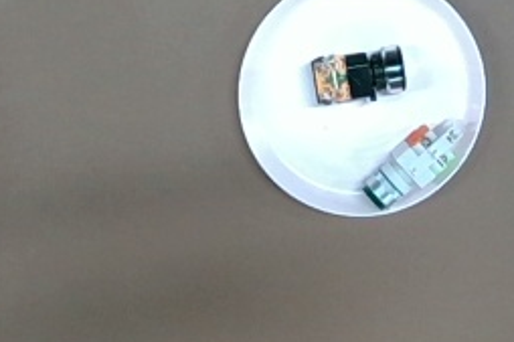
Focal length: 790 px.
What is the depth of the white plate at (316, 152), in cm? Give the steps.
Physical size ≈ 18.4 cm
Edge pixels: (239, 93), (484, 93)
Apparent size = 484 − 239 = 245 px
Distance = focal length × physical size / apparent size = 790 × 18.4 / 245 = 59.3 cm
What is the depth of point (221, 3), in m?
0.598
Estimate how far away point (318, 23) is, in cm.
59.2
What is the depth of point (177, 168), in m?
0.623
